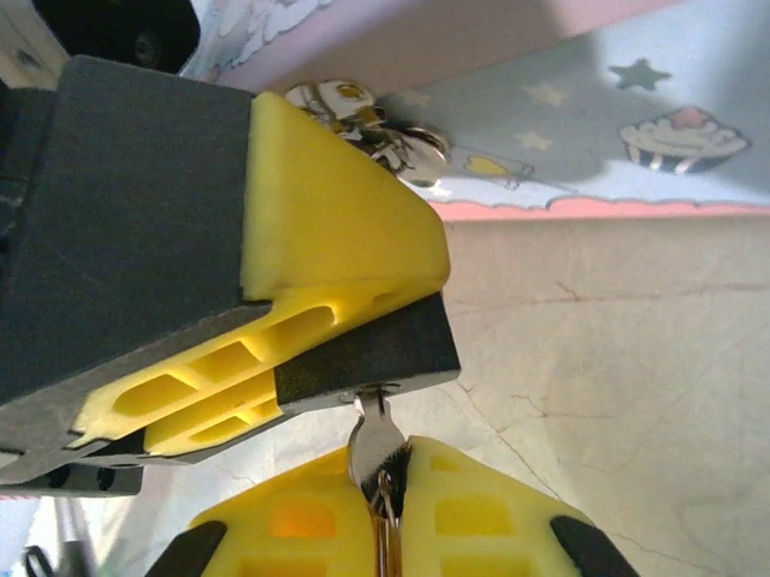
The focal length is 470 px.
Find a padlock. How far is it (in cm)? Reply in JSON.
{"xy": [397, 349], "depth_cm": 8.0}
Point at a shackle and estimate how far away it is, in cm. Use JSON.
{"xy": [361, 114], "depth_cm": 9.2}
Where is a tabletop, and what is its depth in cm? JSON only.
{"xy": [603, 361], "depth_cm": 10.7}
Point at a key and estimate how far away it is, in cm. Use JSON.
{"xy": [375, 439], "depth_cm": 8.1}
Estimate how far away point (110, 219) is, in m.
0.06
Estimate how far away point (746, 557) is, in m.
0.08
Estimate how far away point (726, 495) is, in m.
0.08
